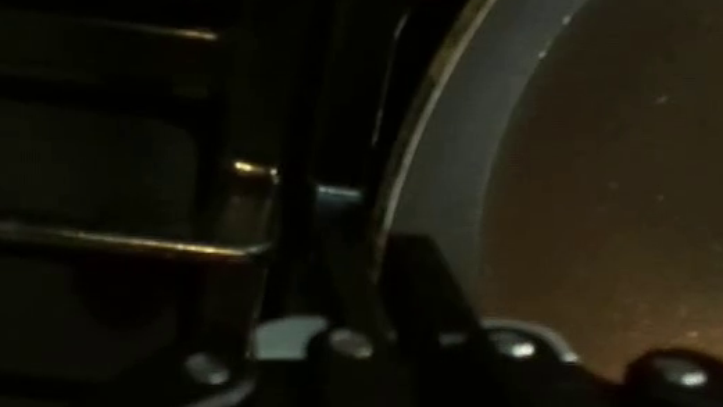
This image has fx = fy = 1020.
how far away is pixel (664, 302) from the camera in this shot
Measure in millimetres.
207 millimetres

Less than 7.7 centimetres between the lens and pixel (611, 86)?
no

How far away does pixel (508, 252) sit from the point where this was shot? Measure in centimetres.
19.6 centimetres

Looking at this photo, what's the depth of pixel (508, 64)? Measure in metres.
0.179 metres

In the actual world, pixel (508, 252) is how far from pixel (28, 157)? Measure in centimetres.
11.2 centimetres

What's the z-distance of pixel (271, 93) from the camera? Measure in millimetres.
225 millimetres

